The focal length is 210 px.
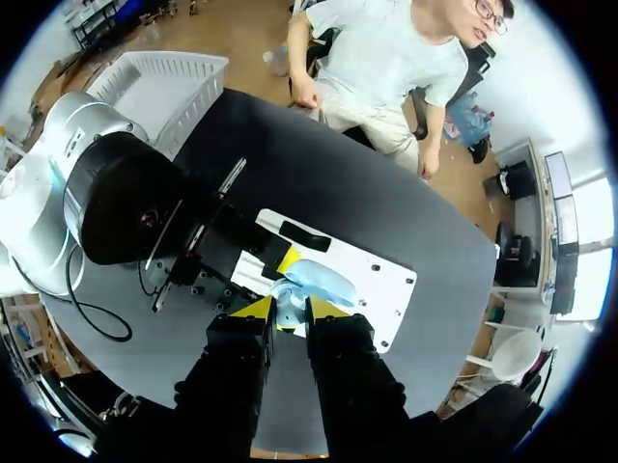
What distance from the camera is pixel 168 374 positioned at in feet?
0.75

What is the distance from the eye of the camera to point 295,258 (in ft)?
0.44

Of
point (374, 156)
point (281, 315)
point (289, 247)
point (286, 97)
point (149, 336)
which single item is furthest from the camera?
point (286, 97)

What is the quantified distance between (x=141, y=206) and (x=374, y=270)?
0.31 m

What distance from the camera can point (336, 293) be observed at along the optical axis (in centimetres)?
11.4

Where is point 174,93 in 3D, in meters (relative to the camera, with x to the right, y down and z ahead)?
(-0.256, -0.275, 0.299)

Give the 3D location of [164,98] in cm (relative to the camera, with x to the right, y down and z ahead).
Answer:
(-27.6, -26.2, 29.5)

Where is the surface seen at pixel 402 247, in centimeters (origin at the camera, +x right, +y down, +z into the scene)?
(18.7, 4.0, 33.3)

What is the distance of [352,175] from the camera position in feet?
1.10

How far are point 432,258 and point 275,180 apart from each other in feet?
1.09

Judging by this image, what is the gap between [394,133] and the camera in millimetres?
632

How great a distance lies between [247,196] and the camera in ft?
0.98

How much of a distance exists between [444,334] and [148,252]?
542 mm

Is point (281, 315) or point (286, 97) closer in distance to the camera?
point (281, 315)

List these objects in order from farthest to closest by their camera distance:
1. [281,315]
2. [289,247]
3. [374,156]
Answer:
[374,156] > [289,247] > [281,315]

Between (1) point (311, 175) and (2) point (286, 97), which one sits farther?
(2) point (286, 97)

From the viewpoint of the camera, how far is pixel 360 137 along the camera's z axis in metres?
0.72

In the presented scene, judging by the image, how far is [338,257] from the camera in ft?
0.99

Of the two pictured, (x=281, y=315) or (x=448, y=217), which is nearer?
(x=281, y=315)

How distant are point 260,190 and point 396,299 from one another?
0.957 ft

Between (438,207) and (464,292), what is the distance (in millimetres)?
228

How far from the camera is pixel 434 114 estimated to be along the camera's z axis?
535 millimetres

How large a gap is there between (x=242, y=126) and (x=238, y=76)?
1.31 m
